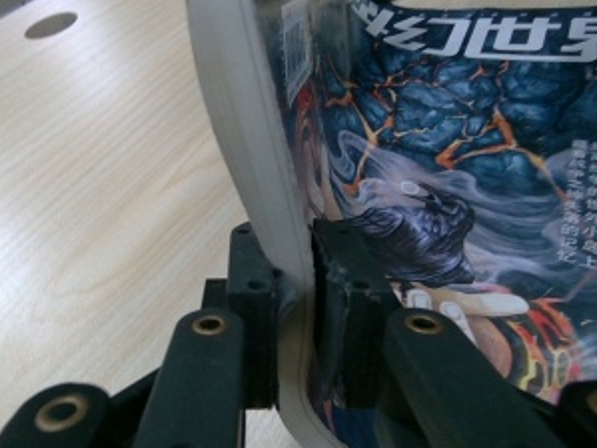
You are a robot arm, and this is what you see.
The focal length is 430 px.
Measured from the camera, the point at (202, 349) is 2.5 inches away.
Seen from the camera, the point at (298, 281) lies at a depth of 3.4 inches.
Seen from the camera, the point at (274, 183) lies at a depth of 3.1 inches.
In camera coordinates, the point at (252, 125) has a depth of 2.9 inches.
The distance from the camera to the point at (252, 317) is 3.0 inches.
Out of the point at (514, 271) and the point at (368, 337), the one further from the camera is the point at (514, 271).
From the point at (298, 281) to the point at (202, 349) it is 1.2 inches.
